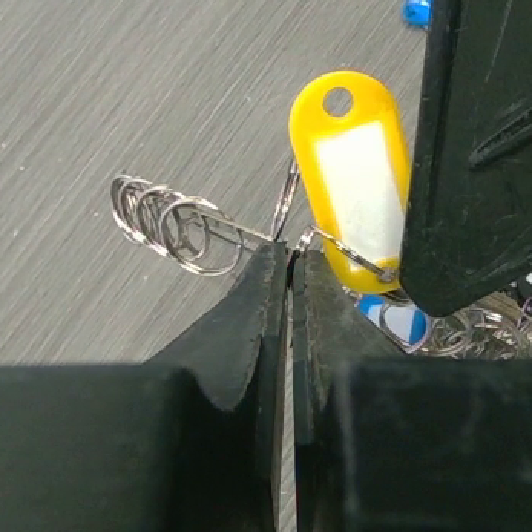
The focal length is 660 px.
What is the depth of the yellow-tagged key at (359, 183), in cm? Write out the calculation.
True span ~ 4.2 cm
Opposite edges: (330, 74), (382, 268)
Span in the image = sqrt((382 - 330)**2 + (268 - 74)**2) = 201 px
Distance from the camera = focal length * true span / span in the image = 660 * 4.2 / 201 = 13.8 cm
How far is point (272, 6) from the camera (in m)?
0.38
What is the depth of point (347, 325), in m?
0.10
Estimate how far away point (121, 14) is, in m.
0.42
